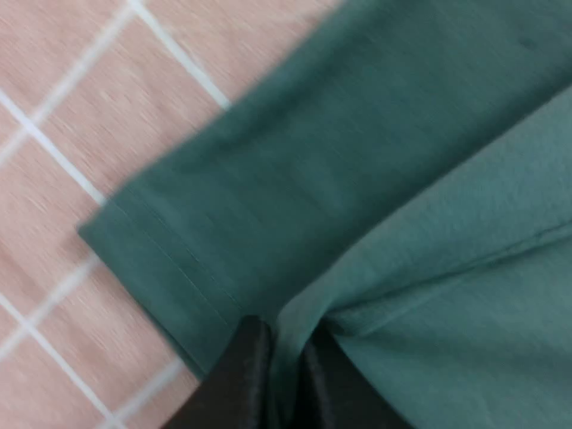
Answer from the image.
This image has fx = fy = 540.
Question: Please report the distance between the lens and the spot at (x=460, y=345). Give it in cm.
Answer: About 14.1 cm.

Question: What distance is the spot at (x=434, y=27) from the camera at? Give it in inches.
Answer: 5.2 in or so.

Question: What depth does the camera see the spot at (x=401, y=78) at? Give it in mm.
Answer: About 136 mm.

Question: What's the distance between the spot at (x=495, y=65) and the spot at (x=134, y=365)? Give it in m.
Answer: About 0.134 m, straight-line.

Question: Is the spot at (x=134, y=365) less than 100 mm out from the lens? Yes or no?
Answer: no

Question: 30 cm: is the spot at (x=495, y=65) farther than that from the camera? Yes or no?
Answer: no

